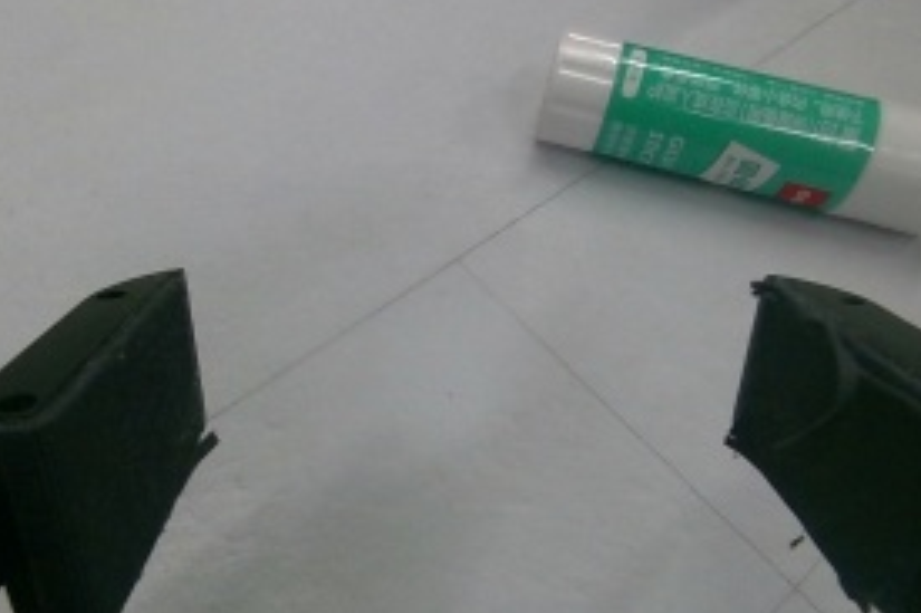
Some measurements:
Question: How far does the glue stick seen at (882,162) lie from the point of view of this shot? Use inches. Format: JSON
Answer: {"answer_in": 6.0}

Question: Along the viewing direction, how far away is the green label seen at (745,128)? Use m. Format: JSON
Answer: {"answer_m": 0.156}

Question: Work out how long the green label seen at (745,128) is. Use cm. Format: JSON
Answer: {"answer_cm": 5.5}

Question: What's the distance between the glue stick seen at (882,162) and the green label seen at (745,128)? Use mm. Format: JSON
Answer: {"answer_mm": 29}

